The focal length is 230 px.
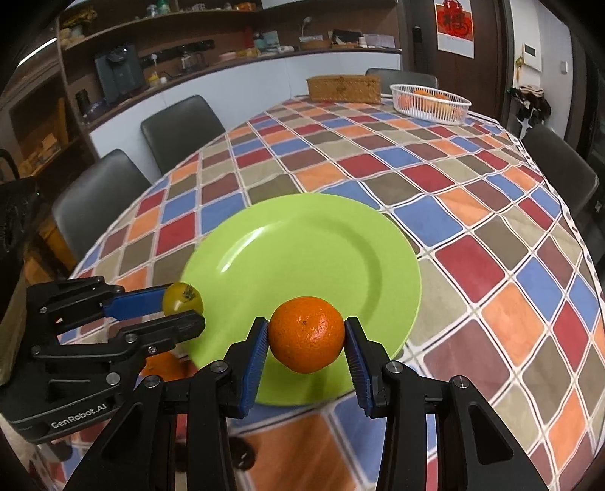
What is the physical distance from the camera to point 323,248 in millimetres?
228

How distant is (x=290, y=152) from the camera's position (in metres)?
0.405

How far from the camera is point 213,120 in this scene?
908 millimetres

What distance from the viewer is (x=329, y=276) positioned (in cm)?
20.6

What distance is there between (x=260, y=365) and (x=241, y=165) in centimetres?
39.3

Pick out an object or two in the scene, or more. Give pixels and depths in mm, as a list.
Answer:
- orange tangerine (306,334): 104 mm
- woven box (343,88): 625 mm

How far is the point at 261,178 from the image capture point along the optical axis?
0.352 m

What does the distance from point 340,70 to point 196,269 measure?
1827 mm

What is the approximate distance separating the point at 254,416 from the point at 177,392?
3.96 inches

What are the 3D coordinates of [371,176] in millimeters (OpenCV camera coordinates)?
(95, -122, 315)

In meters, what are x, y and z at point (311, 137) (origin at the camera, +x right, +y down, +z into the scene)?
(0.012, -0.259, 0.444)

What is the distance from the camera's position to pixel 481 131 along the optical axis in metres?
0.458

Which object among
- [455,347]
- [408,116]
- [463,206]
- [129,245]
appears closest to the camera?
[455,347]

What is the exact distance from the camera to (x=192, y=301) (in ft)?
0.436

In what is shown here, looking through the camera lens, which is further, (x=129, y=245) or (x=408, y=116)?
(x=408, y=116)

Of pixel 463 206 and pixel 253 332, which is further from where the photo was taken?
pixel 463 206

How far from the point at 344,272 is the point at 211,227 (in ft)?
0.605

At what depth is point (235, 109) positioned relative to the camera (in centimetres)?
112.7
